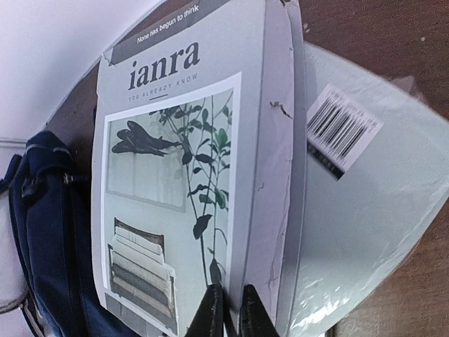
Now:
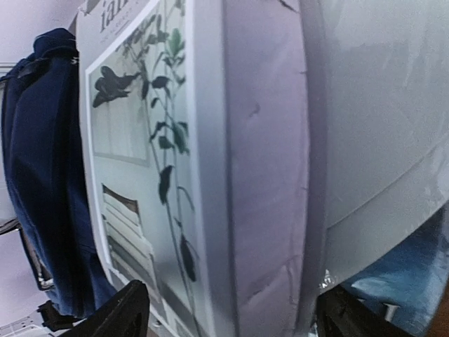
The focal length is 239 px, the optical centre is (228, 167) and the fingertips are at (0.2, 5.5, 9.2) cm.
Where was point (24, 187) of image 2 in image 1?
[48, 298]
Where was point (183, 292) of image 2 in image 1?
out of view
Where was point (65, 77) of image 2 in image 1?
[62, 198]
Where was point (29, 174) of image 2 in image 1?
[51, 288]
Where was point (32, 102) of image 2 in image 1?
[41, 226]
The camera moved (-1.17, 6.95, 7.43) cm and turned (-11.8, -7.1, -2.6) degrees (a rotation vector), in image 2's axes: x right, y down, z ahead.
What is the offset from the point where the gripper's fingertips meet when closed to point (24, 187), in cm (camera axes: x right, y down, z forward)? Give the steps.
In image 1: (48, 298)
Lens distortion: too large to triangulate
Estimated depth ≈ 13.6 cm
Right of the camera ≈ -15.7 cm
Down from the camera ≈ 1.6 cm
Offset = (right, down, depth) - fingertips = (-15.7, 1.6, 13.6) - (0.2, 5.5, 9.2) = (-15.9, -3.9, 4.4) cm
Is that point where the fingertips would close? no
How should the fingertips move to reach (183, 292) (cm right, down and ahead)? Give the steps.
In image 1: out of view, so can't triangulate
Estimated depth ≈ 8.1 cm
Right of the camera ≈ -1.7 cm
Down from the camera ≈ 4.7 cm
Offset = (right, down, depth) - fingertips = (-1.7, 4.7, 8.1) - (0.2, 5.5, 9.2) = (-1.9, -0.8, -1.1) cm
Is that point where the fingertips would close? maybe
